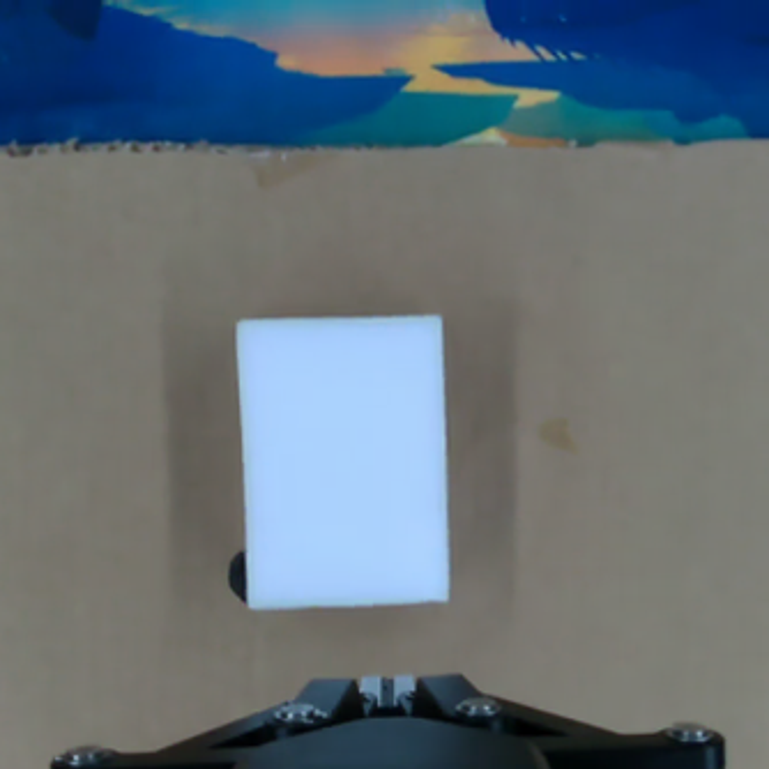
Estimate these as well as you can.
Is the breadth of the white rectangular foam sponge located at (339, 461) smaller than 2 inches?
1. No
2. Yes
1

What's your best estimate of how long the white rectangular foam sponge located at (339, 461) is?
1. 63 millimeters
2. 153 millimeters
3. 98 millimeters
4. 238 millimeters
3

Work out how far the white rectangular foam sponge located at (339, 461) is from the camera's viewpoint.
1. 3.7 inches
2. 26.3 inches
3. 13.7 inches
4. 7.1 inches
3

